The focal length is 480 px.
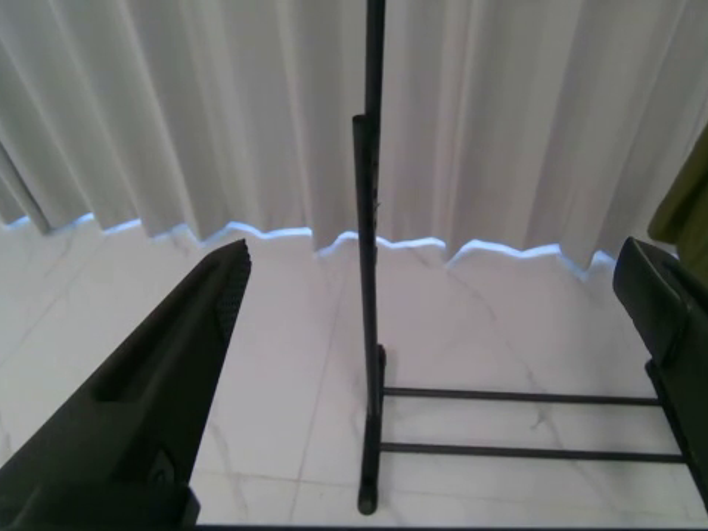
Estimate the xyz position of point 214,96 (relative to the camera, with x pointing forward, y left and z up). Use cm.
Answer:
(137.3, 38.6, 47.3)

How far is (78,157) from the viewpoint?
148.5 cm

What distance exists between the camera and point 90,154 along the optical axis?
58.32 inches

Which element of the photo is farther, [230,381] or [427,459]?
[230,381]

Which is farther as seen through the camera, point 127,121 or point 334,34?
point 127,121

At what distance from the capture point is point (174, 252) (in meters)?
1.606

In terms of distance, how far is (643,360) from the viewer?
3.995ft

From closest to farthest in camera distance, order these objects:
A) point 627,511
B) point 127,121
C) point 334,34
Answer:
1. point 627,511
2. point 334,34
3. point 127,121

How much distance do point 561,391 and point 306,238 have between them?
3.056 feet

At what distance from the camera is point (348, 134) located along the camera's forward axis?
1392mm

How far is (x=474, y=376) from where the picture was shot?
121.1cm

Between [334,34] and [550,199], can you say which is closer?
[334,34]

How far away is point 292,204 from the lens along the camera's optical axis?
158.7 cm

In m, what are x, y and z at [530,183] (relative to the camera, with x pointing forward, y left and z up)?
(1.379, -0.525, 0.242)

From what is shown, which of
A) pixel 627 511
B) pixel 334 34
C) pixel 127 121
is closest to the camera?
pixel 627 511

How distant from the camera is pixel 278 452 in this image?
1.085m

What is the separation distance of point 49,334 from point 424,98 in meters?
1.205

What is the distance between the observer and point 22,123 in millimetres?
1429

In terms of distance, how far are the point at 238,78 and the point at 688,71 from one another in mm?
1129

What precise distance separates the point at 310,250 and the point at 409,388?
618mm

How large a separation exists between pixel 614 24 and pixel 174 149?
120.3cm

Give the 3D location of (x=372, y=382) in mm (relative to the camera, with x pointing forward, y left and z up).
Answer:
(962, -40, -237)

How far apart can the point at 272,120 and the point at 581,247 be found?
100.7cm
